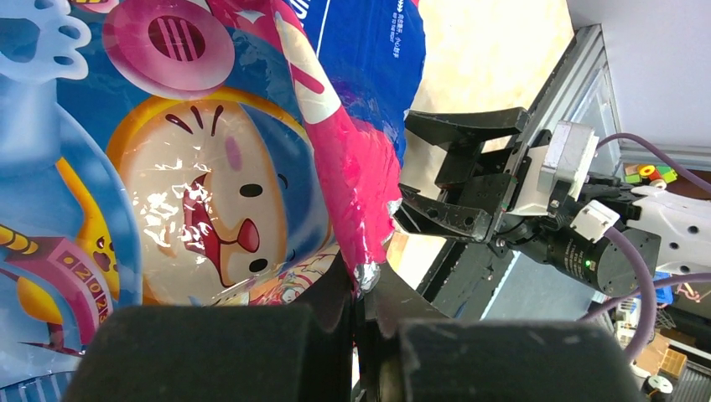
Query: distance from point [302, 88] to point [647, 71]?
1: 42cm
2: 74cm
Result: 2
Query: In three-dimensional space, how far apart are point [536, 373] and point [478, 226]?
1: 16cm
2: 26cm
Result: 2
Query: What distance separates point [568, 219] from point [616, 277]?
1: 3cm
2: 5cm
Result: 2
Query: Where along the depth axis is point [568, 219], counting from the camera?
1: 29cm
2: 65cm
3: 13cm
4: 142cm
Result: 1
